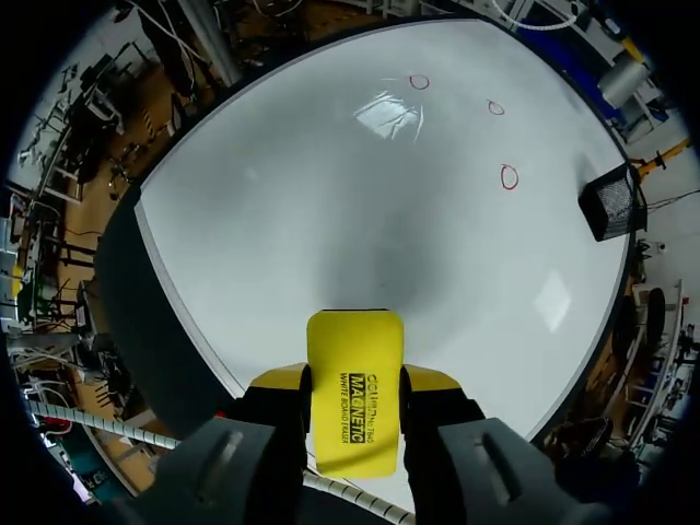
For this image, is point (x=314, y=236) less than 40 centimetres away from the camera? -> Yes
